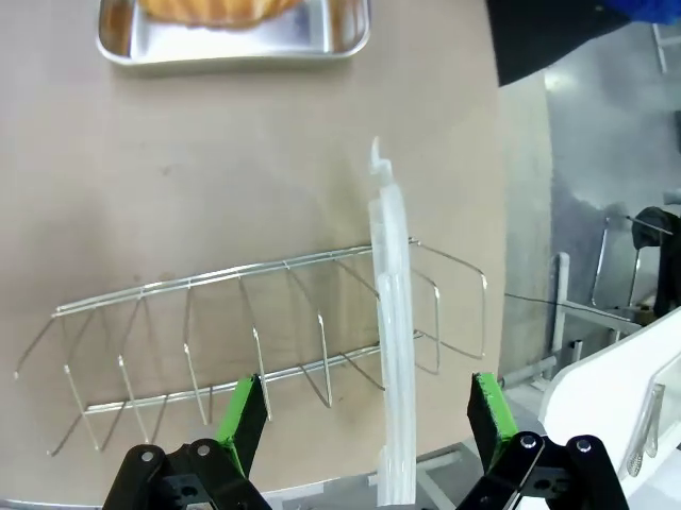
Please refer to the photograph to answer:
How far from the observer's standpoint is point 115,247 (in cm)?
25.1

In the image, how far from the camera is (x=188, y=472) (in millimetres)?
84

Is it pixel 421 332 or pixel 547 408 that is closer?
pixel 421 332

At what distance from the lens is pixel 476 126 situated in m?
0.332

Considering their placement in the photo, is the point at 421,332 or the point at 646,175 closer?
the point at 421,332

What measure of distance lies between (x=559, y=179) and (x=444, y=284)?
1.518m

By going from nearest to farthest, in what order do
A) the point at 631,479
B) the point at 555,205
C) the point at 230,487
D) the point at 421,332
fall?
the point at 230,487 < the point at 421,332 < the point at 631,479 < the point at 555,205

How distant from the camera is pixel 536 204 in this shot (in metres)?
1.477

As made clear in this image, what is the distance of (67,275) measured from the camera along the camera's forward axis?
0.240 metres

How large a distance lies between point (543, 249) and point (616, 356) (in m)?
1.152

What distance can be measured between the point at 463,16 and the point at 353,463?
0.454 meters

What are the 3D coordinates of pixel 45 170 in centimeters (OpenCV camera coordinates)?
(-22.1, -7.0, 22.3)

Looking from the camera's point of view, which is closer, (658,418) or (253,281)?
(253,281)

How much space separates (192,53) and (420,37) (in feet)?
0.649

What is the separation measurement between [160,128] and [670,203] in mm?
2009

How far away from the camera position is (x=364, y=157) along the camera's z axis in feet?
0.991

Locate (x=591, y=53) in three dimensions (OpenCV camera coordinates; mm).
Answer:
(1322, -1114, 1512)

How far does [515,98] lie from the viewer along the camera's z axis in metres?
1.376

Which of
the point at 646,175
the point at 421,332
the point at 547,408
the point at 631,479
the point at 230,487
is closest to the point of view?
the point at 230,487

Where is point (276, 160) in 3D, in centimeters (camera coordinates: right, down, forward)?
(-4.8, -7.8, 28.0)

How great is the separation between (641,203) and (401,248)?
96.33 inches

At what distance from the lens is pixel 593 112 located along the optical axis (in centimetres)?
155.4

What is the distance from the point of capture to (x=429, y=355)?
35.1 cm
